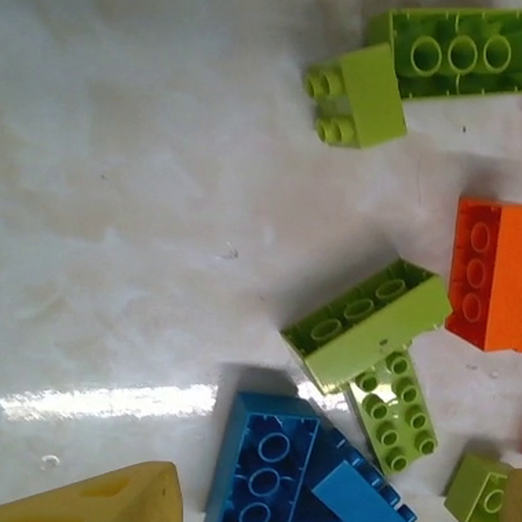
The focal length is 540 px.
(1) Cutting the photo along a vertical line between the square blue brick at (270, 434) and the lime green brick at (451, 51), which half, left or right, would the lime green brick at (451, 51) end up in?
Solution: Right
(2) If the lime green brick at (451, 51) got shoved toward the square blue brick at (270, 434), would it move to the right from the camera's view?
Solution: No
